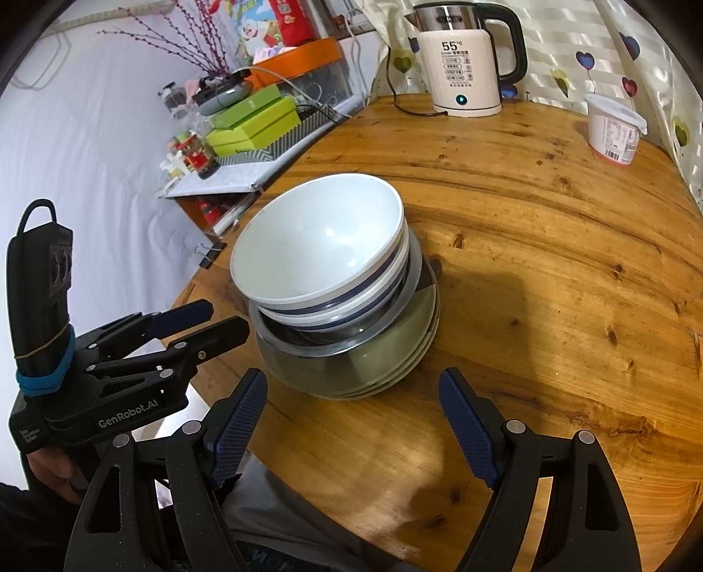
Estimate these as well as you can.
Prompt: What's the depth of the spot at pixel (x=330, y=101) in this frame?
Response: 616 millimeters

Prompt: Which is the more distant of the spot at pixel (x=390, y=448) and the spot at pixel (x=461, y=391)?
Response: The spot at pixel (x=390, y=448)

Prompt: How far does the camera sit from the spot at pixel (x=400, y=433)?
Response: 169 millimeters

